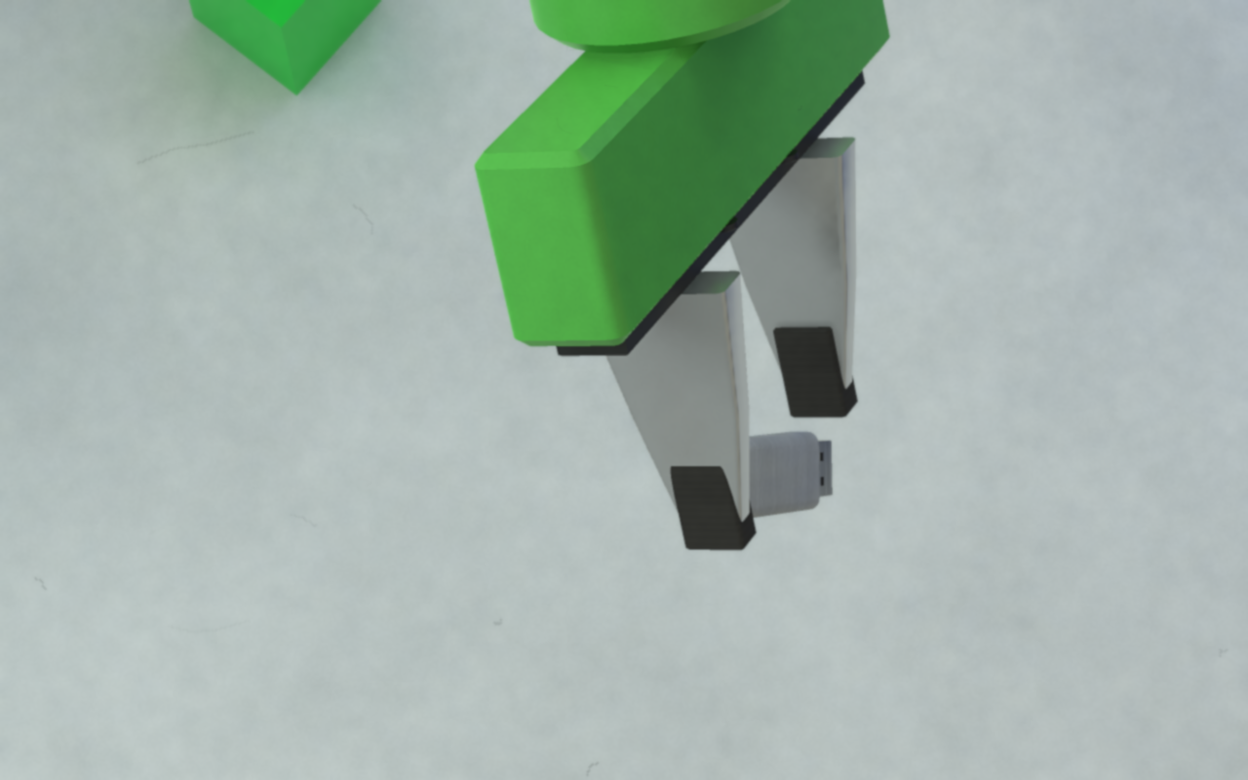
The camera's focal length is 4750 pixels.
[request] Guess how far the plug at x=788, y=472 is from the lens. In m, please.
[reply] 1.00 m
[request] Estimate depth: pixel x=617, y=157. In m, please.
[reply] 0.91 m
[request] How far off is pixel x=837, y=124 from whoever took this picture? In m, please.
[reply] 1.33 m
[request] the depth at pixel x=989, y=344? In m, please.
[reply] 1.31 m
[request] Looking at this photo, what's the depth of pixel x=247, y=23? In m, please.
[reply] 1.31 m
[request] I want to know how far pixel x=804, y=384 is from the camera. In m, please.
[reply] 1.02 m
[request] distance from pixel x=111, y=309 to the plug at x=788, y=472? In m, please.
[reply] 0.37 m
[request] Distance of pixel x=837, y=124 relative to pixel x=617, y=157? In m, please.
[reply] 0.43 m
